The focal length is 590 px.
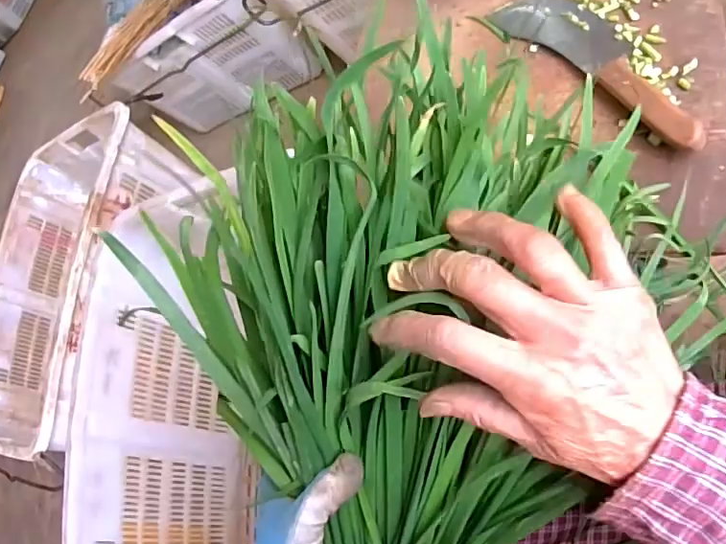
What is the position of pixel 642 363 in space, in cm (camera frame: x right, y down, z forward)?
(11.6, 3.6, 22.4)

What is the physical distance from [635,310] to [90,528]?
849mm

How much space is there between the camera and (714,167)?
0.399 meters

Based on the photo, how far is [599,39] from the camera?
0.477m

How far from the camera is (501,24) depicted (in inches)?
22.57

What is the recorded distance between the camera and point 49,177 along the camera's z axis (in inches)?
51.08

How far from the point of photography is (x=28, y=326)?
122.8 centimetres

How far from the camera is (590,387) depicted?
221 mm

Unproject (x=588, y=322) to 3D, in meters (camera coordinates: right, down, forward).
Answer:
(0.091, 0.019, 0.225)

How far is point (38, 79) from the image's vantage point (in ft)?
7.877

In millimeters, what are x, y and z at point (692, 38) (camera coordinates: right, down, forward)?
(285, -224, 444)

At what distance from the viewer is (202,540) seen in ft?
3.037

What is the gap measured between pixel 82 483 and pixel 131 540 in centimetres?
12.9

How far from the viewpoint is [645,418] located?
21.8cm
